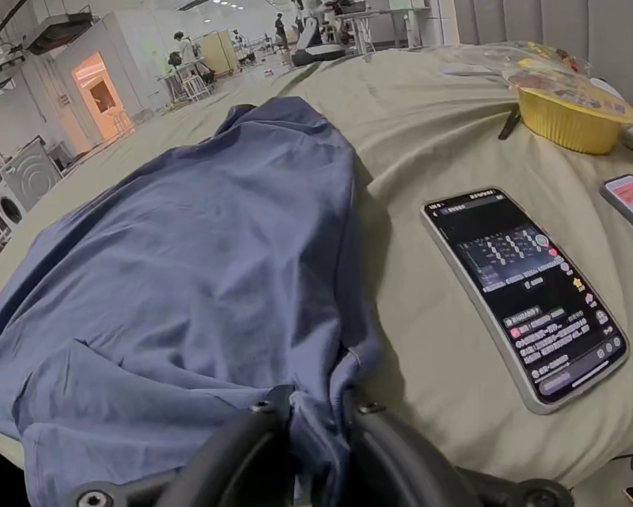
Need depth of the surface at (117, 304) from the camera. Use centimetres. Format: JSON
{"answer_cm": 19.5}
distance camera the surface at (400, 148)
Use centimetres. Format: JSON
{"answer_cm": 26.8}
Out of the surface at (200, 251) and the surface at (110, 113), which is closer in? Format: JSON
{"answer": "surface at (200, 251)"}
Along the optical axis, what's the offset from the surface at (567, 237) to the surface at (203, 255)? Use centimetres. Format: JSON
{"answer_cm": 6.4}
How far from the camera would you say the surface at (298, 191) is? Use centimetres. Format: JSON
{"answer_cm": 21.7}
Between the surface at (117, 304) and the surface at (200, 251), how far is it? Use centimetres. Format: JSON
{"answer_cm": 8.4}
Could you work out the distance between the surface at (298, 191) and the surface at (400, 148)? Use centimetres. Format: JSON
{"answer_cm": 12.5}
